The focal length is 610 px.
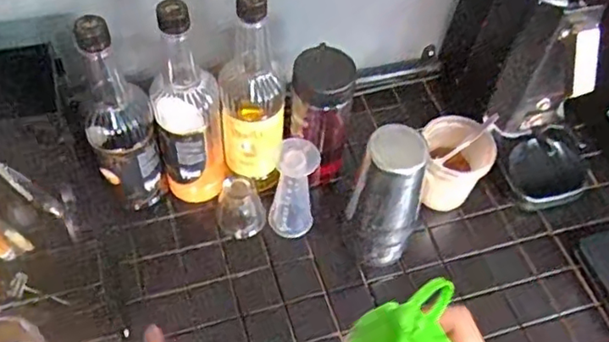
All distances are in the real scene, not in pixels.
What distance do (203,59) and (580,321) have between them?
56.4cm

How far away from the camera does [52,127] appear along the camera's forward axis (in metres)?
0.684

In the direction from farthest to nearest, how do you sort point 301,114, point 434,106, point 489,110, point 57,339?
point 434,106 → point 489,110 → point 301,114 → point 57,339

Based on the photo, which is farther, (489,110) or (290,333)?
(489,110)

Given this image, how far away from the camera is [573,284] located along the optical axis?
28.94 inches

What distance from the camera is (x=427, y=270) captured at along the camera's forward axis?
757 millimetres

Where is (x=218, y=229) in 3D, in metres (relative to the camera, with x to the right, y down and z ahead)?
(-0.107, 0.073, 0.754)

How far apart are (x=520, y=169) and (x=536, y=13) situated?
24.3 cm

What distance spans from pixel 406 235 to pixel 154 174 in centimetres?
30.4

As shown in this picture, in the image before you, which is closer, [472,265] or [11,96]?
[11,96]

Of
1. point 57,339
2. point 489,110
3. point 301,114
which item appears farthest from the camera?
point 489,110

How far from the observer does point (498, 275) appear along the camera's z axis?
0.753m

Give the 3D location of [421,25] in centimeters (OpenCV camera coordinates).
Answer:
(16.4, -20.4, 85.2)

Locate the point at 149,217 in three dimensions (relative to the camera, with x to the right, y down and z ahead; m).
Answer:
(-0.192, 0.058, 0.754)

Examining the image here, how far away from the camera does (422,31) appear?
2.820 feet

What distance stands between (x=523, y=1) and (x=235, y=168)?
39.5 centimetres

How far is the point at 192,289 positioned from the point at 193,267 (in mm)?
31

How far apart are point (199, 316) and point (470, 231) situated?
0.364 meters

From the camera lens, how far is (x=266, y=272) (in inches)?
28.57

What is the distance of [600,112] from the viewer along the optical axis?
83.4 centimetres

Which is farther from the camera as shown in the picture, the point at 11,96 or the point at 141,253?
the point at 141,253

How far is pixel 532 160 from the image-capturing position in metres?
0.835

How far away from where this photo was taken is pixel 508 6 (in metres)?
0.733
